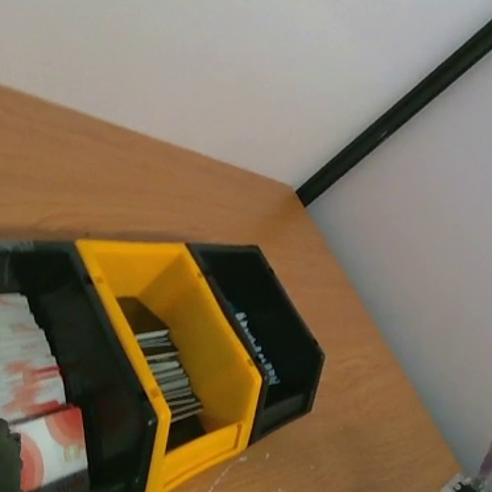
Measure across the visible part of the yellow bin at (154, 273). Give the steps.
True span ≈ 18.5 cm
Edge pixels: (151, 243), (209, 466)
Span in pixels = √((209 − 151)² + (466 − 243)²) = 230 px
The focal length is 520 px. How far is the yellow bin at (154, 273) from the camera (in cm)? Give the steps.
Depth = focal length × true span / span in pixels = 520 × 18.5 / 230 = 41.8 cm
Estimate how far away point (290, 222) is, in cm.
89.8
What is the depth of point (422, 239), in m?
0.904
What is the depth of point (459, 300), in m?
0.856
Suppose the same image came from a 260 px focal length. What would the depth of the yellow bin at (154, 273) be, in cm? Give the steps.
Depth = focal length × true span / span in pixels = 260 × 18.5 / 230 = 20.9 cm
